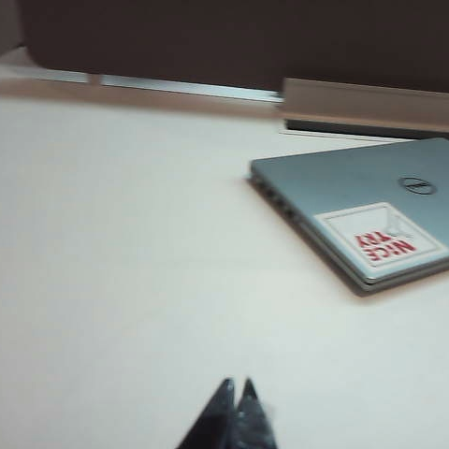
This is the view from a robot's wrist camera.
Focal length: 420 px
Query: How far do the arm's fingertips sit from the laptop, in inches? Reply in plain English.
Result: Right now, the laptop is 14.5 inches from the gripper tips.
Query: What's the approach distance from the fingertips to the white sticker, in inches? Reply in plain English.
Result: Along the gripper's pointing direction, the white sticker lies ahead of the fingertips by 10.7 inches.
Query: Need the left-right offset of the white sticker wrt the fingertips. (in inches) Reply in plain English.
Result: The sideways correction needed to align the end effector with the white sticker is 3.8 inches to the right.
